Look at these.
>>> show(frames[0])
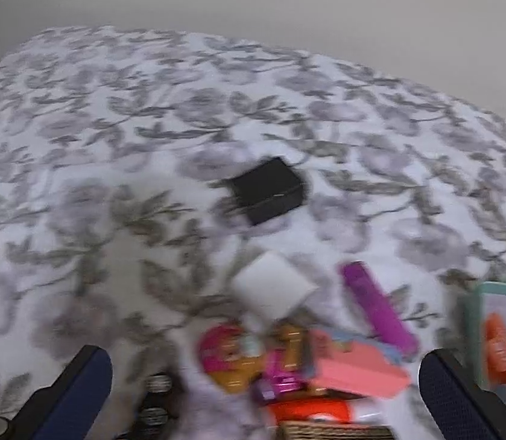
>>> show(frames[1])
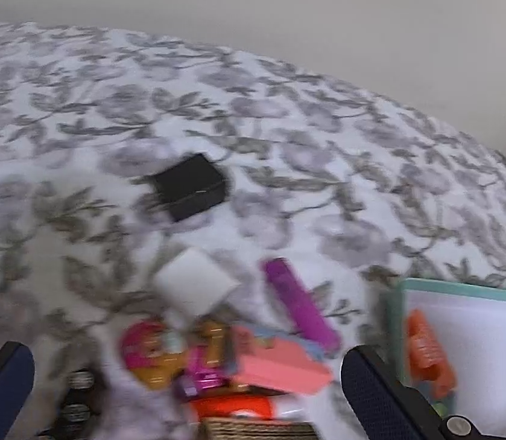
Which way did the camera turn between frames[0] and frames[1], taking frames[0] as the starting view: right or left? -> right
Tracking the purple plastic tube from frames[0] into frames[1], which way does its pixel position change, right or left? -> left
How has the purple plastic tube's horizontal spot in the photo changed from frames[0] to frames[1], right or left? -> left
